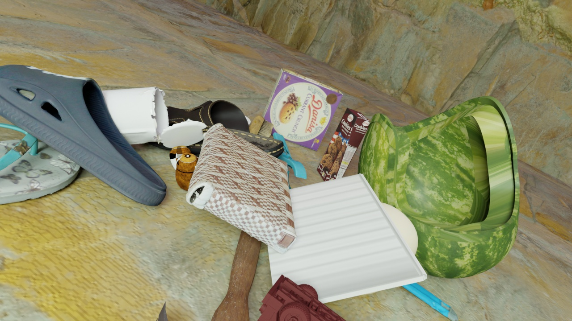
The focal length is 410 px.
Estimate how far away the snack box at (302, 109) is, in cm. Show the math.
Edge pixels: (269, 98), (330, 122)
Actual size ≈ 14.6 cm
Apparent size = √((330 − 269)² + (122 − 98)²) = 66 px
Depth = focal length × actual size ÷ apparent size = 410 × 14.6 ÷ 66 = 90.7 cm
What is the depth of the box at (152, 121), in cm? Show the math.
Edge pixels: (102, 91), (203, 137)
Actual size ≈ 15.3 cm
Apparent size = √((203 − 102)² + (137 − 91)²) = 111 px
Depth = focal length × actual size ÷ apparent size = 410 × 15.3 ÷ 111 = 56.5 cm
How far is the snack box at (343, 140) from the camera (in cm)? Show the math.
Edge pixels: (359, 111), (324, 180)
Actual size ≈ 15.0 cm
Apparent size = √((359 − 324)² + (180 − 111)²) = 77 px
Depth = focal length × actual size ÷ apparent size = 410 × 15.0 ÷ 77 = 79.9 cm
